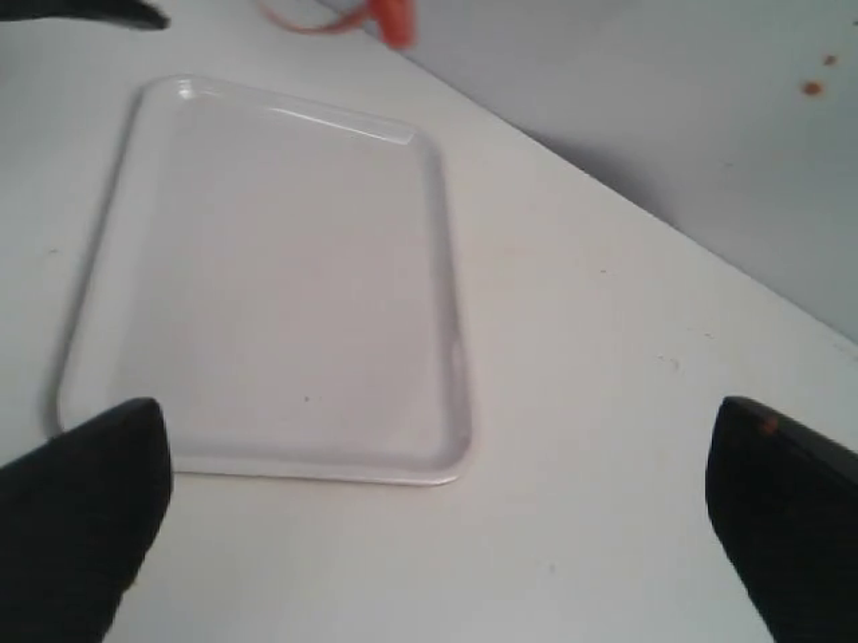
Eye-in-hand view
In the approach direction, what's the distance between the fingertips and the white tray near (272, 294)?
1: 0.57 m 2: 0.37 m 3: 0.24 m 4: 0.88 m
3: 0.24 m
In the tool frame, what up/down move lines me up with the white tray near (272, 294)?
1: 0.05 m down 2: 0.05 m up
1: 0.05 m down
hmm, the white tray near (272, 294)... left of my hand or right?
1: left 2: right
1: left
